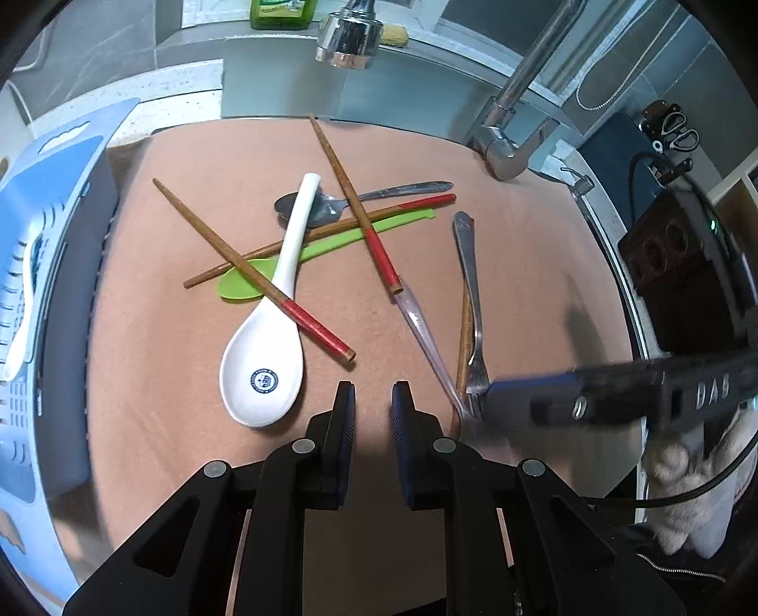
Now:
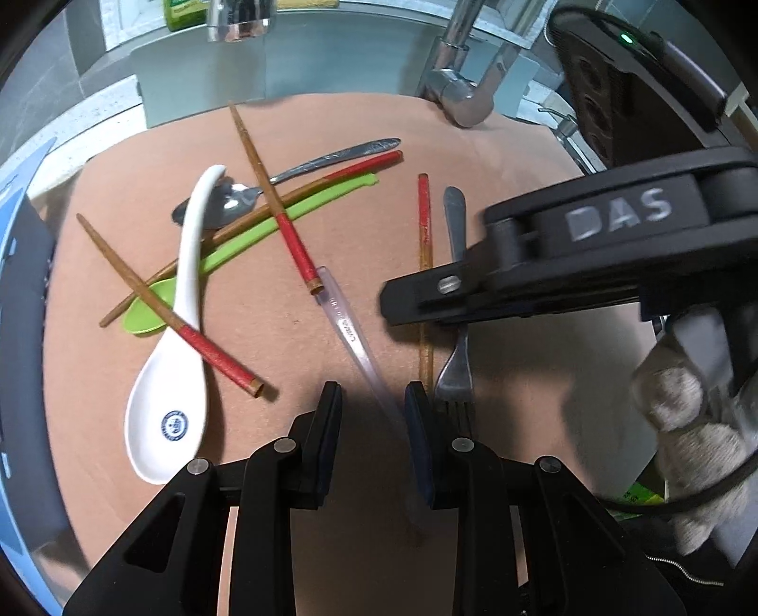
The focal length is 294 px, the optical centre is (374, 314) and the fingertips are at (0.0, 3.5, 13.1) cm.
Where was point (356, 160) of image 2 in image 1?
[421, 195]
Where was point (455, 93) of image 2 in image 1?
[499, 151]
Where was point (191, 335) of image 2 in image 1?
[293, 307]
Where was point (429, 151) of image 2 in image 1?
[473, 198]
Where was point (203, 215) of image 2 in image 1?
[309, 211]
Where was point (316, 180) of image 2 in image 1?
[393, 206]
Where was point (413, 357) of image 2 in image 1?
[456, 356]
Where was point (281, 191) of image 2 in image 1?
[366, 209]
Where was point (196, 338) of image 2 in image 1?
[299, 311]
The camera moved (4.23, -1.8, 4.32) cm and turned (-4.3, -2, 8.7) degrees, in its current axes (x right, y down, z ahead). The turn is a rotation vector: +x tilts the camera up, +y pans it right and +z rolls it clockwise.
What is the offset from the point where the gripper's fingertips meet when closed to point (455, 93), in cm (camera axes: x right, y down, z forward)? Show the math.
Match in image 1: (499, 151)
Lens distortion: too large to triangulate
Estimated depth ~ 19.9 cm
Right of the camera ~ 7.2 cm
Down from the camera ~ -19.7 cm
Offset = (right, down, depth) - fingertips = (7.2, -19.7, 19.9) - (0.0, 3.5, 13.1) = (7.2, -23.2, 6.8) cm
Is that point where the fingertips would close? no
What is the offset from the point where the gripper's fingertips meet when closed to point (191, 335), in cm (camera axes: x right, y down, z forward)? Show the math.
Match in image 1: (293, 307)
Lens distortion: too large to triangulate
Estimated depth ~ 11.2 cm
Right of the camera ~ -8.2 cm
Down from the camera ~ 0.9 cm
Offset = (right, down, depth) - fingertips = (-8.2, 0.9, 11.2) - (0.0, 3.5, 13.1) = (-8.2, -2.6, -1.9) cm
Is that point where the fingertips would close? no
